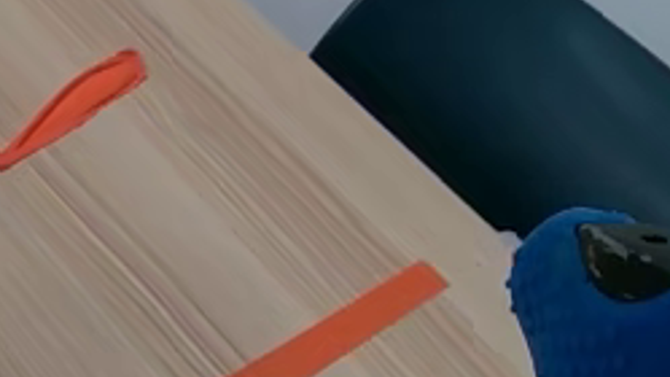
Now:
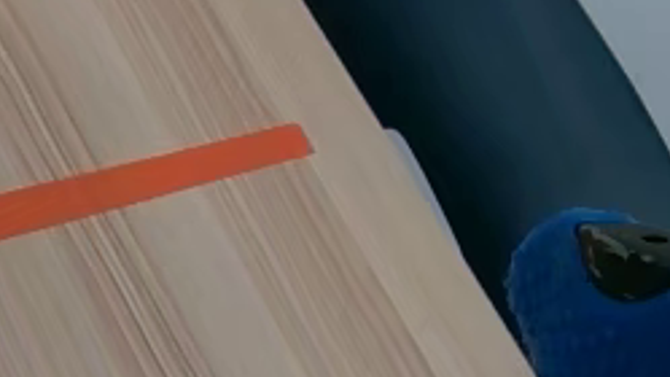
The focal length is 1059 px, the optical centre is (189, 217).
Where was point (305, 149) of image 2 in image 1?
[439, 284]
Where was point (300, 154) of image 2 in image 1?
[436, 291]
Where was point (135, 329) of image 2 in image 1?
out of view
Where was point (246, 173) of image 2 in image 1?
[390, 327]
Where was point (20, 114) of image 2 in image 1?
[159, 330]
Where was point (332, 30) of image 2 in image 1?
[423, 151]
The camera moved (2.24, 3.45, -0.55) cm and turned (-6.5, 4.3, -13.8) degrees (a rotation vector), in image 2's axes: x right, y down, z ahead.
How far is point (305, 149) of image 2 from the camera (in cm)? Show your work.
Match in image 1: (439, 284)
Lens distortion: small
Without the rotation = (439, 284) rotated by (6.5, -4.3, 13.8) degrees = (348, 212)
Parallax in y = 212 − 149 = 63 px
Pixels from centre = 212 − 217 = -5 px
Depth = (focal length × move down − pixels from centre × move ahead) / parallax = (1059 × 3.45 − (-5) × (-0.55)) / 63 = (3653.55 − 2.75) / 63 = 3650.8 / 63 = 57.9 cm
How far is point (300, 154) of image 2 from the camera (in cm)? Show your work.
Match in image 1: (436, 291)
Lens distortion: small
Without the rotation = (436, 291) rotated by (6.5, -4.3, 13.8) degrees = (343, 218)
Parallax in y = 218 − 154 = 64 px
Pixels from centre = 218 − 217 = 1 px
Depth = (focal length × move down − pixels from centre × move ahead) / parallax = (1059 × 3.45 − 1 × (-0.55)) / 64 = (3653.55 − (-0.55)) / 64 = 3654.1 / 64 = 57.1 cm
